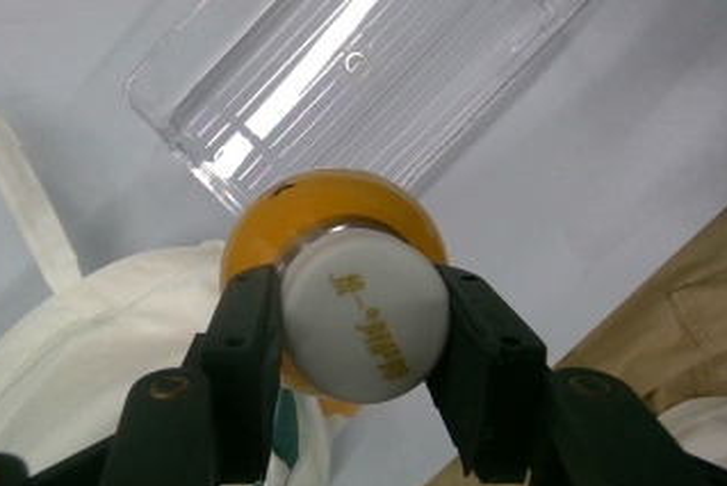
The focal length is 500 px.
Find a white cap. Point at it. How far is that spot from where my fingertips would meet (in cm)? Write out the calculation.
Where the fingertips would meet: at (347, 306), depth: about 11.4 cm
White cap: at (363, 290), depth: about 9.0 cm
Forward = object depth - fingertip depth = 9.0 - 11.4 = -2.4 cm
Right of the fingertips: about 0.1 cm
Down from the fingertips: about -0.4 cm
Total distance = sqrt(forward^2 + right^2 + down^2) = sqrt((-2.4)^2 + 0.1^2 + (-0.4)^2) = 2.4 cm
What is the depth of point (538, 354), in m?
0.074
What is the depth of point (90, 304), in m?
0.327
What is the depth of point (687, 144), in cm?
35.6
